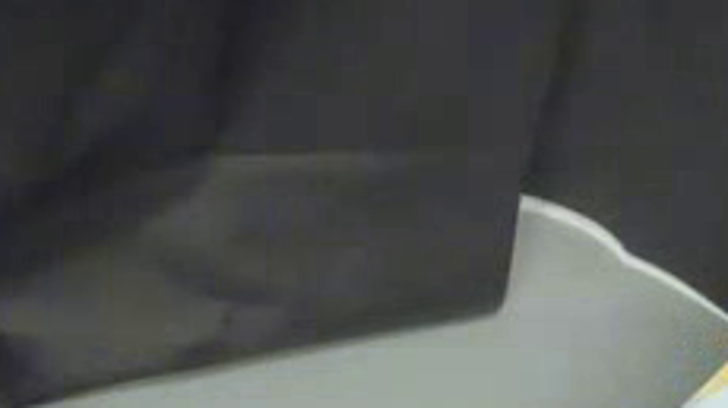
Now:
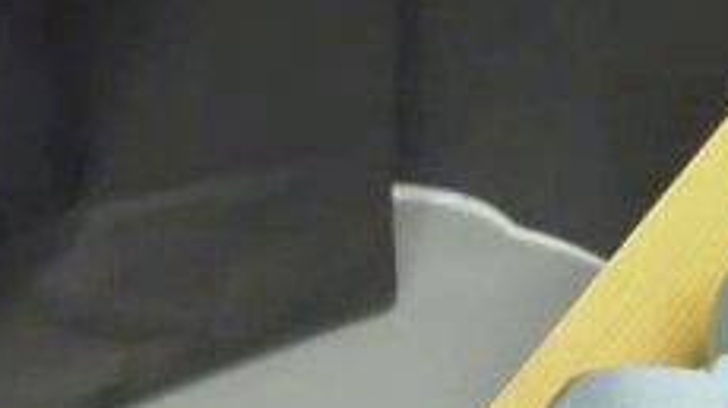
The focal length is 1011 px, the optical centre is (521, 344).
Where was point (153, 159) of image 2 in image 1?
[300, 119]
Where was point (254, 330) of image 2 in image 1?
[359, 313]
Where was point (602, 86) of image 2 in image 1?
out of view
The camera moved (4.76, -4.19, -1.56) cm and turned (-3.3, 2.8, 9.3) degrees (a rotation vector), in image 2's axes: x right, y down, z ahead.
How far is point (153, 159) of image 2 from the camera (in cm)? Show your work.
Same point in image 1: (300, 119)
Lens distortion: too large to triangulate
Estimated depth ≈ 73.5 cm
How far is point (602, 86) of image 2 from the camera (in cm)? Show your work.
Same point in image 1: out of view, so can't triangulate
Estimated depth ≈ 89.5 cm
